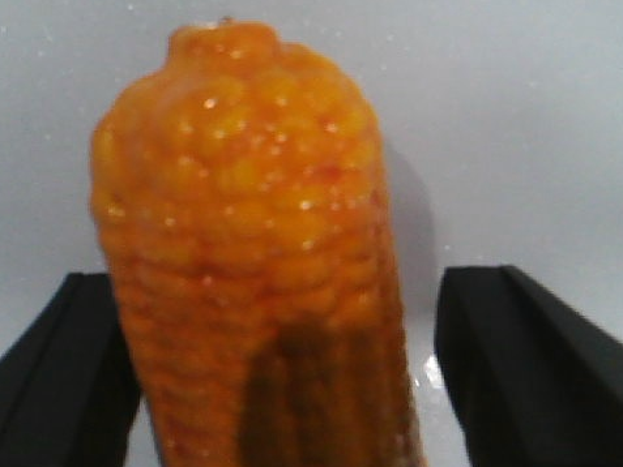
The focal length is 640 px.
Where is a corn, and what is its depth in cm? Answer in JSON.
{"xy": [239, 195], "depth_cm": 8.3}
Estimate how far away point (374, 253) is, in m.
0.090
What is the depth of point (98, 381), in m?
0.086
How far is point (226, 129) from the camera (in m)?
0.084
